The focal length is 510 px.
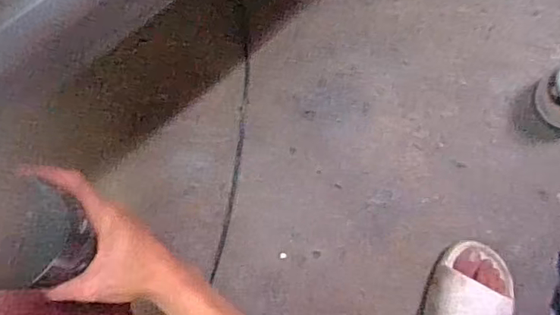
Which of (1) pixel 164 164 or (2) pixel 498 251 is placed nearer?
(2) pixel 498 251

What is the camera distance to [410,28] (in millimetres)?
823

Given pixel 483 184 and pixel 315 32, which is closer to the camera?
pixel 483 184

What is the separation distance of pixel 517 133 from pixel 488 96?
71 millimetres

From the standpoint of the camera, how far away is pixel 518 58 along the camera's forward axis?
0.77m

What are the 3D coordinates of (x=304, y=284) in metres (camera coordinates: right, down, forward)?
(0.038, 0.191, 0.768)

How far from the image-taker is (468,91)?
0.77 m

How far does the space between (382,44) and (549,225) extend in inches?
14.95

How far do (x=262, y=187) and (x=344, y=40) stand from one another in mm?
276

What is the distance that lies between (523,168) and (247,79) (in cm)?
44.9

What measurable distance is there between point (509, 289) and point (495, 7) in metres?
0.45

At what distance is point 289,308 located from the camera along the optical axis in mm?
762

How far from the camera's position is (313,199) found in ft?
2.59

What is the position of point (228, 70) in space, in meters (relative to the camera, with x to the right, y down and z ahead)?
(-0.083, -0.141, 0.824)

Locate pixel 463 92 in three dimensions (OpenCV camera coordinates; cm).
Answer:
(28.6, -10.2, 77.2)

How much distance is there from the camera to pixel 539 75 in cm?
73.9

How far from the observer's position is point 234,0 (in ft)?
2.70

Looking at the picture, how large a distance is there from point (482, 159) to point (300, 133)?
28.5cm

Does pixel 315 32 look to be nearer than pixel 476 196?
No

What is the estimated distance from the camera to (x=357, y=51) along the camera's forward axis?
82.8cm

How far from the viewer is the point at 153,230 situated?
0.79m
